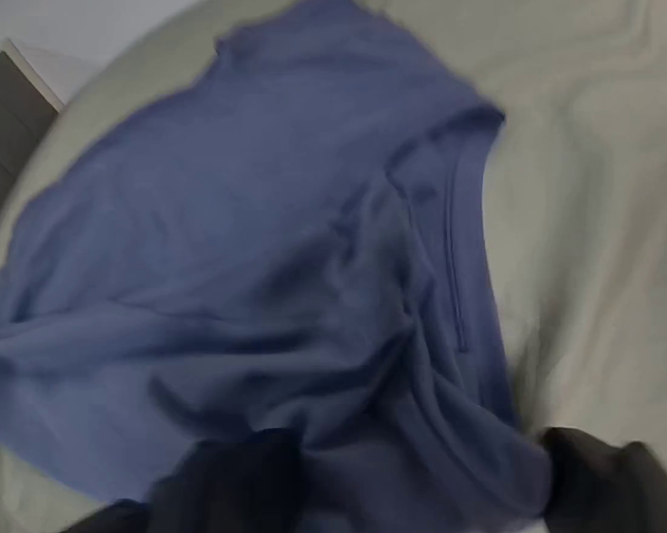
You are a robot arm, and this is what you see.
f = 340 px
Depth-wise, point (627,301) or point (657,430): which comes first?
Point (657,430).
whether point (358,395) is farther from the viewer than point (552,11)
No.
From this vantage point, how far off is point (438,335)? No need to be exact.
115 mm.
I want to know how far point (198,128) is from the camera. No need to be exact.
246 mm.
